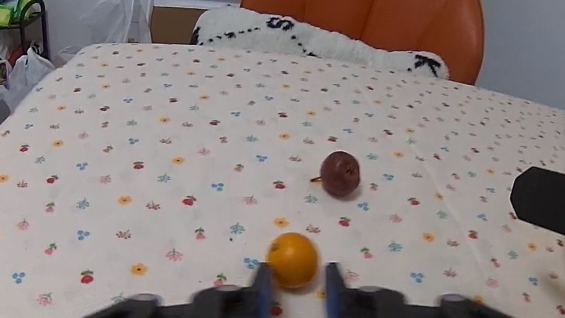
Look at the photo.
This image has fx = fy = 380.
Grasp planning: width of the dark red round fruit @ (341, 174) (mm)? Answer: Roughly 27 mm.
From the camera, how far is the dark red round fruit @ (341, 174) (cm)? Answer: Roughly 22.2 cm.
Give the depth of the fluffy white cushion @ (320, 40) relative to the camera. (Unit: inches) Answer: Roughly 25.1 in.
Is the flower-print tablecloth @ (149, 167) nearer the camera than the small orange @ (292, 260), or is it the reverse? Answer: The small orange.
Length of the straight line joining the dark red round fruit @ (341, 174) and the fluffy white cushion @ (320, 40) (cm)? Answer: Roughly 48.0 cm.
